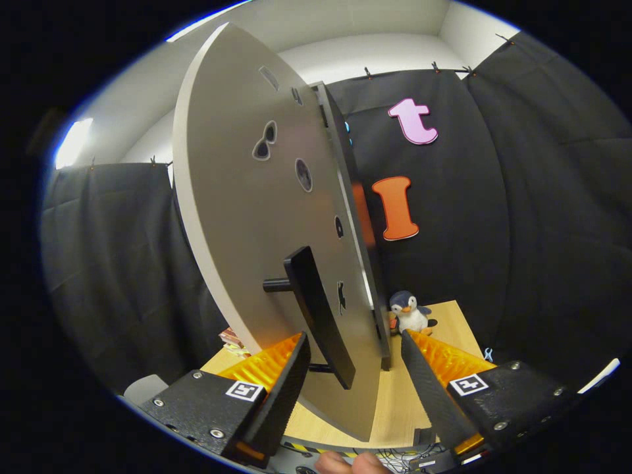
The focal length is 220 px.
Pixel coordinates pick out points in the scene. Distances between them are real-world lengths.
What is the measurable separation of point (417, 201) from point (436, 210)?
0.278 ft

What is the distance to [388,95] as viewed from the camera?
0.683 meters

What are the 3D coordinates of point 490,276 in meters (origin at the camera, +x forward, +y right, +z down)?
(0.660, 0.711, 0.186)

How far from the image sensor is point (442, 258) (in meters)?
0.750

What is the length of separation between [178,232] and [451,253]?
4.695 feet

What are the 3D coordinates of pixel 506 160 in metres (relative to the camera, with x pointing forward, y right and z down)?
(0.540, 0.715, -0.362)

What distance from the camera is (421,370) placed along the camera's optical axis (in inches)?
3.34

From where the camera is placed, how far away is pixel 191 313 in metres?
1.035

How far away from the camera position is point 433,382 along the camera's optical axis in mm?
67

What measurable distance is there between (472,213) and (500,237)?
169 millimetres

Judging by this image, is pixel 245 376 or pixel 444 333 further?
pixel 444 333

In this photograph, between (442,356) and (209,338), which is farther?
(209,338)

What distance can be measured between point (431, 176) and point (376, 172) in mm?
219

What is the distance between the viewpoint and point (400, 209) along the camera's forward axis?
2.560 ft

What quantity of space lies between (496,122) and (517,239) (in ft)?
1.867

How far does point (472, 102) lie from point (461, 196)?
1.642 ft

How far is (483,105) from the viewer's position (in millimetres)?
514

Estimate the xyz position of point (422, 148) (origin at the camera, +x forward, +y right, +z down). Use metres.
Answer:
(0.695, 0.392, -0.402)

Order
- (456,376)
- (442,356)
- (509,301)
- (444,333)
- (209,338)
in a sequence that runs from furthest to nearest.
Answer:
(209,338) > (509,301) > (444,333) > (442,356) > (456,376)

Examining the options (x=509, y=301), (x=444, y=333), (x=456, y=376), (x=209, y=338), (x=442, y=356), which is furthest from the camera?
(x=209, y=338)

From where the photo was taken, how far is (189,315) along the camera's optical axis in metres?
1.026

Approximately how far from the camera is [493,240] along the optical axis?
63.7cm
